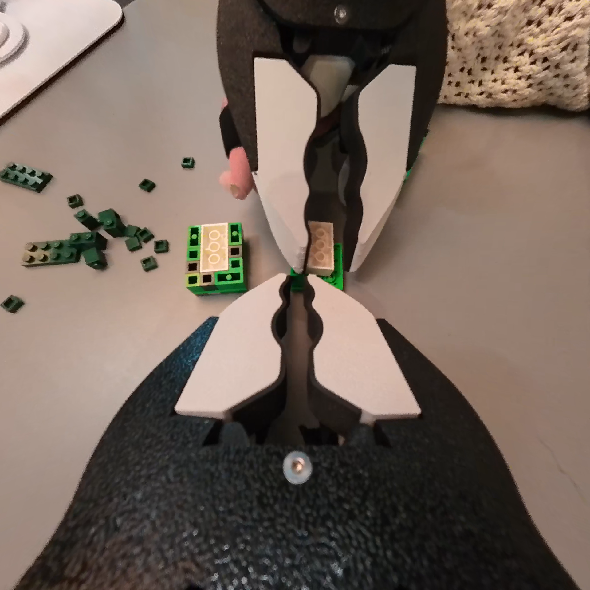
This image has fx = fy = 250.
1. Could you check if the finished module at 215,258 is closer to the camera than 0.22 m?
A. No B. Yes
B
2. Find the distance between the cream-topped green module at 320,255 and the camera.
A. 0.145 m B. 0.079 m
A
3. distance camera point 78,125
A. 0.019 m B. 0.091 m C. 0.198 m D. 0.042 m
C
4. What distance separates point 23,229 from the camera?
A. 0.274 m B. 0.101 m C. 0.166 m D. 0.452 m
C
